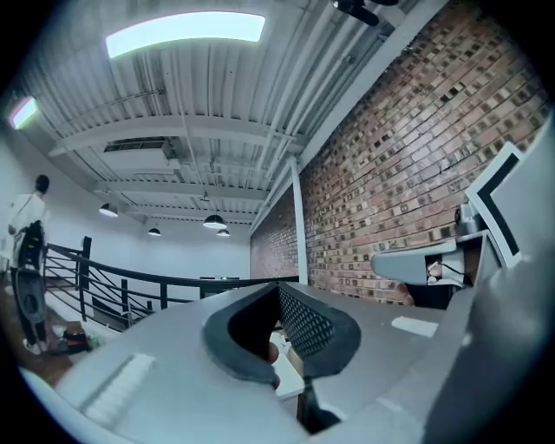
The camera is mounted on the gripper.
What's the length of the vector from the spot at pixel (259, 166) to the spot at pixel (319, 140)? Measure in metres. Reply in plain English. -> The distance is about 1.02 m.
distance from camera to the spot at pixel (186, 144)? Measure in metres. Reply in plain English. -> 1.78 m, roughly.
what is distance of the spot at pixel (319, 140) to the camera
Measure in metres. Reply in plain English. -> Estimated at 1.42 m.
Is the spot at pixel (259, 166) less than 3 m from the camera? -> Yes
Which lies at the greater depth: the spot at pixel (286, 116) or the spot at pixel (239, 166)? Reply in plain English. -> The spot at pixel (239, 166), by depth.
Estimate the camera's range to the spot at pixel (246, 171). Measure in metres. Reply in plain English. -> It's about 2.68 m away.
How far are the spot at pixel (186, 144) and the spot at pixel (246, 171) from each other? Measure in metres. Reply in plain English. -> approx 1.29 m
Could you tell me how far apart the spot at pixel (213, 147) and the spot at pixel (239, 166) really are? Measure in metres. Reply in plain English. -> Approximately 0.58 m.
